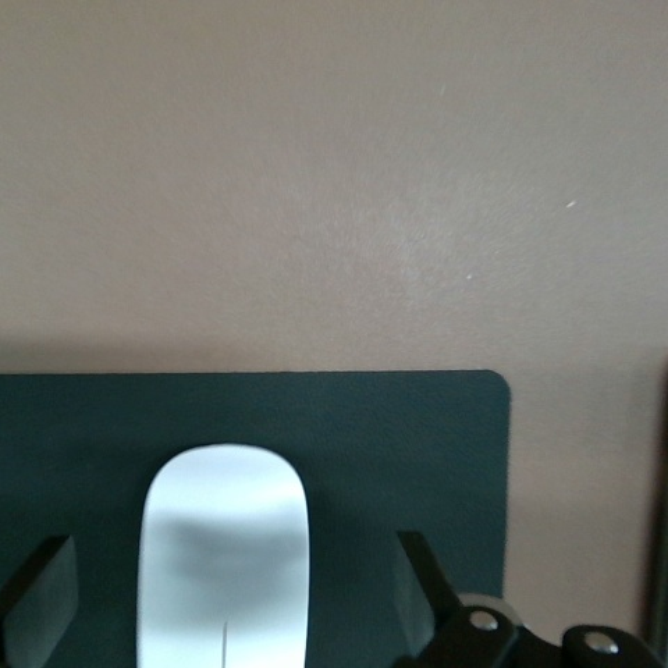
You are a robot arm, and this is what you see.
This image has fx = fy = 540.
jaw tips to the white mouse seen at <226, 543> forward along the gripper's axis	0.9 inches.
